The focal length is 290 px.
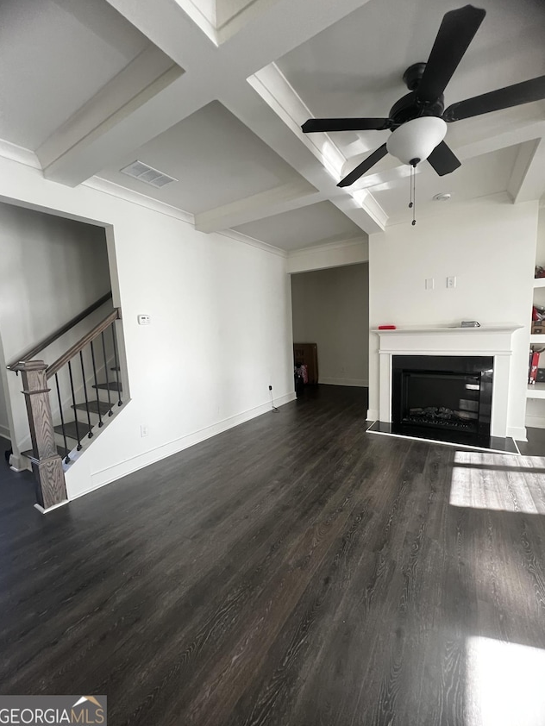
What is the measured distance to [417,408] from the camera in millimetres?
3996

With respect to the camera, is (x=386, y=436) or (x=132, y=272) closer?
(x=132, y=272)

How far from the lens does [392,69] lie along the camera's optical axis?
166 cm

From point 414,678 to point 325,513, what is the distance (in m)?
1.07

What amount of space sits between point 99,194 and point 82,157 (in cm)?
71

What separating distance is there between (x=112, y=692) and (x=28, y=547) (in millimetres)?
1320

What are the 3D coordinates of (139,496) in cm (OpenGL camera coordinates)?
(-116, -116, -255)

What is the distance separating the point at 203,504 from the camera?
238 cm

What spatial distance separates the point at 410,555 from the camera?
1759 millimetres

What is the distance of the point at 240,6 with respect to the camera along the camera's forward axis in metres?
1.23

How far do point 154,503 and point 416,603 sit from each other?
1.94 m

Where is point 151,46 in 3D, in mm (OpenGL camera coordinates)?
(-613, 1597, -1501)

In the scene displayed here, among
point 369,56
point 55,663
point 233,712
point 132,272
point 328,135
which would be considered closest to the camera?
point 233,712

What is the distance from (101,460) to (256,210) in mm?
2939

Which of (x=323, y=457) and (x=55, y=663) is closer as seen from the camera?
(x=55, y=663)

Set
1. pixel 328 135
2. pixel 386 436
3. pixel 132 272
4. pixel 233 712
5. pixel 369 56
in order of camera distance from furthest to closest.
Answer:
1. pixel 386 436
2. pixel 132 272
3. pixel 328 135
4. pixel 369 56
5. pixel 233 712

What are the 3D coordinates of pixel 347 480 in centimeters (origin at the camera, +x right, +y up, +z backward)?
(68, -106, -264)

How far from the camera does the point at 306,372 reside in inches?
280

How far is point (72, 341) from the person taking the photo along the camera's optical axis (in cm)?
372

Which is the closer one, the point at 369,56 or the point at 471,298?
the point at 369,56

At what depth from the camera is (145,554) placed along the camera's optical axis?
1.86 metres

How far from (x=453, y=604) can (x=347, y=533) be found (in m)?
0.66

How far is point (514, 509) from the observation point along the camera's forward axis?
2.15m
